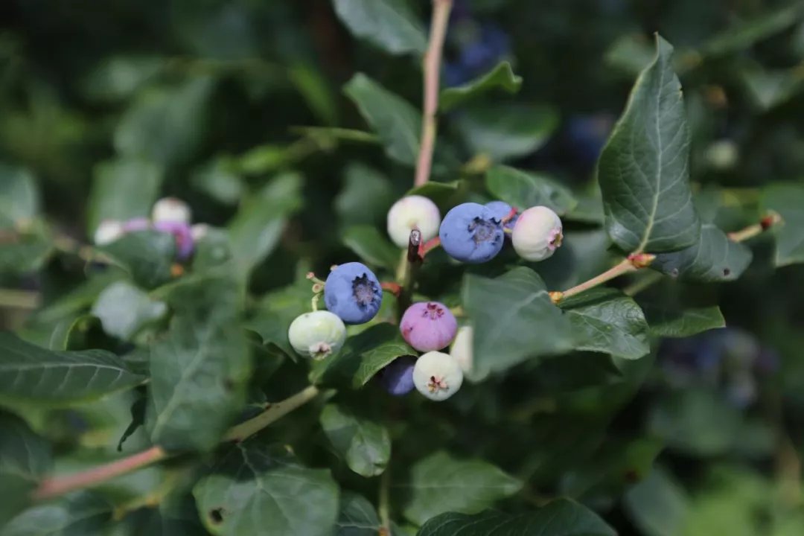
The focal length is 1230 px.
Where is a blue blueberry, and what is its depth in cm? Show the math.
Pixel: (353, 293)
Endpoints: (337, 266), (369, 320)
Span in pixels = sqrt((369 - 337)**2 + (320 - 266)**2) = 63 px
Actual span ~ 1.4 cm
Distance = focal length * actual span / span in pixels = 1230 * 1.4 / 63 = 27.3 cm
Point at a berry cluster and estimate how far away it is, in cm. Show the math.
Pixel: (423, 316)
Endpoints: (312, 356), (546, 208)
Span in pixels = sqrt((546 - 312)**2 + (356 - 208)**2) = 277 px
Actual span ~ 6.2 cm
Distance = focal length * actual span / span in pixels = 1230 * 6.2 / 277 = 27.5 cm
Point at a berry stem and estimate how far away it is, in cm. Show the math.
Pixel: (161, 455)
Endpoints: (33, 496), (318, 392)
Span in pixels = sqrt((318 - 33)**2 + (496 - 392)**2) = 303 px
Actual span ~ 6.6 cm
Distance = focal length * actual span / span in pixels = 1230 * 6.6 / 303 = 26.8 cm
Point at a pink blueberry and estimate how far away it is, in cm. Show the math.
Pixel: (429, 326)
Endpoints: (400, 324), (456, 327)
Span in pixels = sqrt((456 - 400)**2 + (327 - 324)**2) = 56 px
Actual span ~ 1.3 cm
Distance = focal length * actual span / span in pixels = 1230 * 1.3 / 56 = 28.6 cm
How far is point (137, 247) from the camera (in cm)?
33.3
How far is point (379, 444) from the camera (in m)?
0.284
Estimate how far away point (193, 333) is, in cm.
25.3
